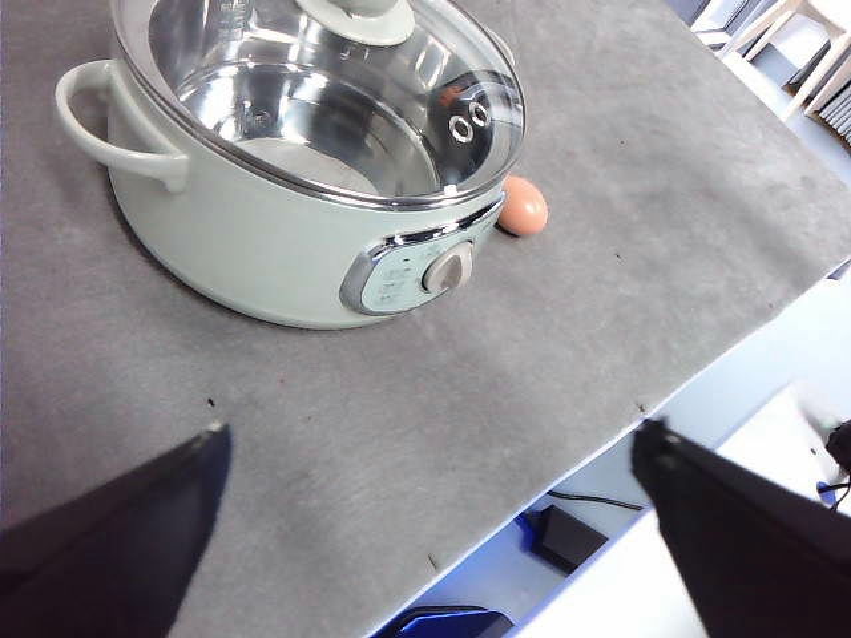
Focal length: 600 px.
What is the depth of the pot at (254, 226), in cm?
31.0
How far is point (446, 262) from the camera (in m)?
0.349
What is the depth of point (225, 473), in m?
0.126
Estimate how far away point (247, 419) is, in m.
0.357
